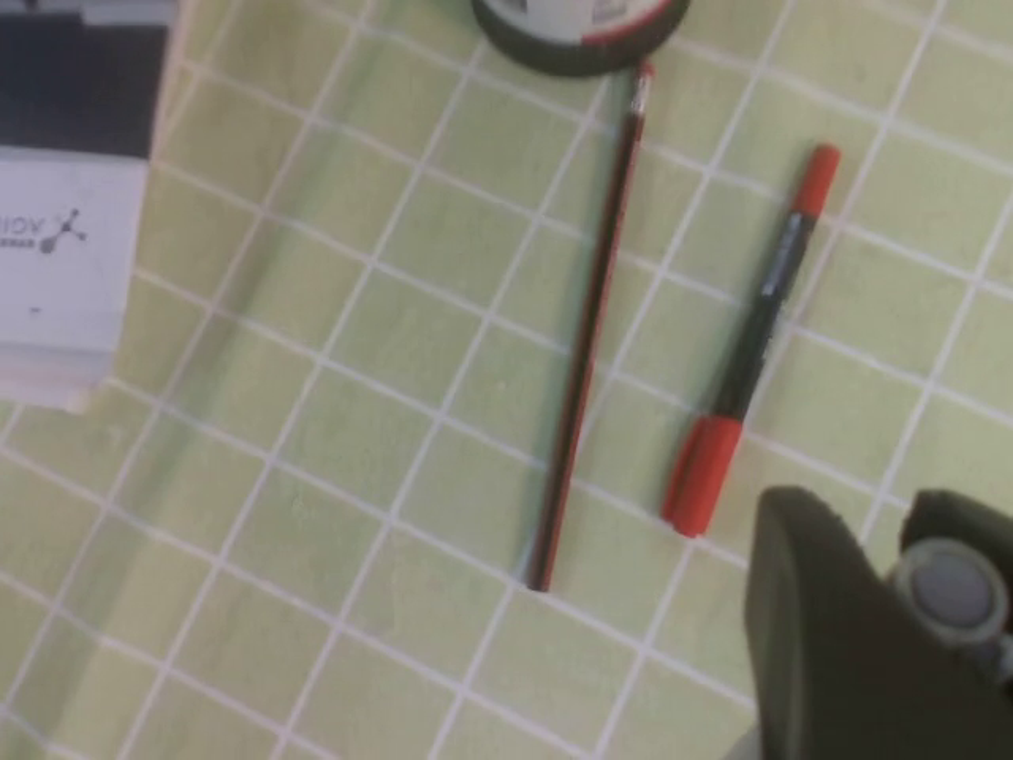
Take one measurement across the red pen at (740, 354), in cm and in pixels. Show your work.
Physical size ≈ 14.2 cm
Opposite edges: (677, 531), (816, 145)
Apparent size = √((816 − 677)² + (531 − 145)²) = 410 px
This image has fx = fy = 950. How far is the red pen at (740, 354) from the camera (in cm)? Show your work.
Distance = focal length × physical size ÷ apparent size = 950 × 14.2 ÷ 410 = 32.9 cm
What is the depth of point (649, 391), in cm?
33.0
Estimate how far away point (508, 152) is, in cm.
34.9
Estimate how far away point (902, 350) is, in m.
0.324
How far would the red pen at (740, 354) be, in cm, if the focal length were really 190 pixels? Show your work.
Distance = focal length × physical size ÷ apparent size = 190 × 14.2 ÷ 410 = 6.6 cm
